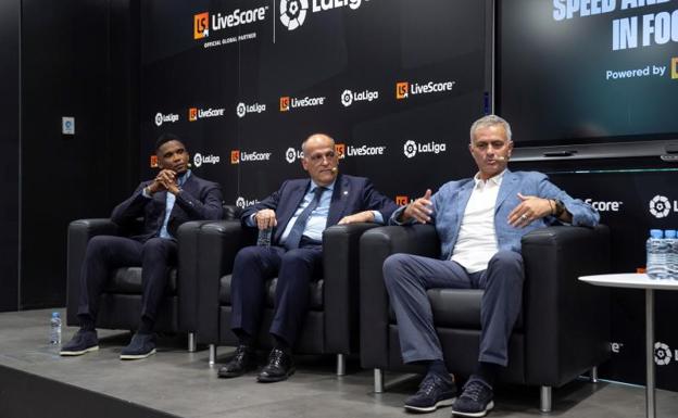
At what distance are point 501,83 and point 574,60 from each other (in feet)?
1.26

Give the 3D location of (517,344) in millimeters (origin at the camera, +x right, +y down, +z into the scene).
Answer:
(658, 500, 2971)

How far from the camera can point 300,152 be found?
16.6 ft

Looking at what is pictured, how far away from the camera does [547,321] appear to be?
2914 millimetres

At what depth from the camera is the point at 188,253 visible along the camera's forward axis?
4.13 meters

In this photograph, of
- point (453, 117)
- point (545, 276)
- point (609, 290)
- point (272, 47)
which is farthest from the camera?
point (272, 47)

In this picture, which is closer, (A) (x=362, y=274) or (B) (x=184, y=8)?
(A) (x=362, y=274)

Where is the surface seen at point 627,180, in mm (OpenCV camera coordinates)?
(1254, -123, 3506)

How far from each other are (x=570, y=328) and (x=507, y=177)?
0.72 meters

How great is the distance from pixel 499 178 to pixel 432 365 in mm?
901

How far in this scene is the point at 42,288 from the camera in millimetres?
6207

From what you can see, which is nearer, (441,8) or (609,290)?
(609,290)

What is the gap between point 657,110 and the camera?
10.8 ft

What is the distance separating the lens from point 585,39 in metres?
3.52

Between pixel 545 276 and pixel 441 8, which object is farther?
pixel 441 8

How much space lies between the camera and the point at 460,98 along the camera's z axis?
415cm

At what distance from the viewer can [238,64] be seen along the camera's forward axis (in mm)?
5500

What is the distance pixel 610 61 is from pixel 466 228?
3.08ft

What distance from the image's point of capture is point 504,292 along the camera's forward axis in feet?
9.46

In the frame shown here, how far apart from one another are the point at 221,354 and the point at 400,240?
57.5 inches

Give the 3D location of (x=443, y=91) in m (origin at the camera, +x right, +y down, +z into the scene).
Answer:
(0.55, -0.61, 4.22)

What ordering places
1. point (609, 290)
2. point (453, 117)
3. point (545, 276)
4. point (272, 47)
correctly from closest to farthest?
point (545, 276), point (609, 290), point (453, 117), point (272, 47)

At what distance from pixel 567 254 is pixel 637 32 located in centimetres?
105
